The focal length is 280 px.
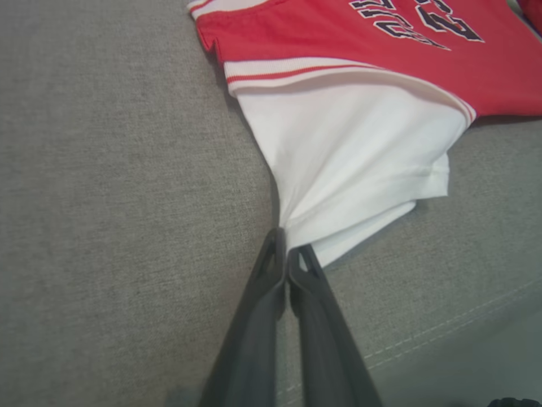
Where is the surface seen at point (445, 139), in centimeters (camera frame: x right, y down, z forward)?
(10.3, -3.8, 15.9)

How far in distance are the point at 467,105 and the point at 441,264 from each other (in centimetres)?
10.4

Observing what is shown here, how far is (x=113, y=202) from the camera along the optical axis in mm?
126

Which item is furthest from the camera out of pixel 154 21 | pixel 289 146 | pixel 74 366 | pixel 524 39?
pixel 524 39

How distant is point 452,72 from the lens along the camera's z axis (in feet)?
0.699

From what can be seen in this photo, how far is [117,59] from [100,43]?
0.016m

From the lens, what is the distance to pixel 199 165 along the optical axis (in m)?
0.142

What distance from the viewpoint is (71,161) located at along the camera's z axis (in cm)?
12.9

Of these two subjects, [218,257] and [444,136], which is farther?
[444,136]

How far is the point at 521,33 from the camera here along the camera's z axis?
1.017 feet

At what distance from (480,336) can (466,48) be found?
25.0cm

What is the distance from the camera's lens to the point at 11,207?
4.59 inches

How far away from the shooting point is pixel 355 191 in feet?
0.441

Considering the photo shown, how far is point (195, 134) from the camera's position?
0.487 feet

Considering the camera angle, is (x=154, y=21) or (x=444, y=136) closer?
(x=444, y=136)

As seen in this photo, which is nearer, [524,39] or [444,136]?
[444,136]

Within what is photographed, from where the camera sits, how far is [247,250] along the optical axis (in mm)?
132

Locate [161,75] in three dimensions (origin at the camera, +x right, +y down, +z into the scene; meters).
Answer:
(-0.061, -0.071, 0.160)

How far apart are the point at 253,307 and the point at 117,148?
0.109 metres

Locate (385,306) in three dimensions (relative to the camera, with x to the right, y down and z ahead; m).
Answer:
(0.060, 0.054, 0.140)

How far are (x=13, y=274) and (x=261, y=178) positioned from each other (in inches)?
4.31

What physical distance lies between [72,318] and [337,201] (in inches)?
4.68

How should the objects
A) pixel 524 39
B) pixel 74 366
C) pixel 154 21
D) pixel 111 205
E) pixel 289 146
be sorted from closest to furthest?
pixel 74 366, pixel 111 205, pixel 289 146, pixel 154 21, pixel 524 39
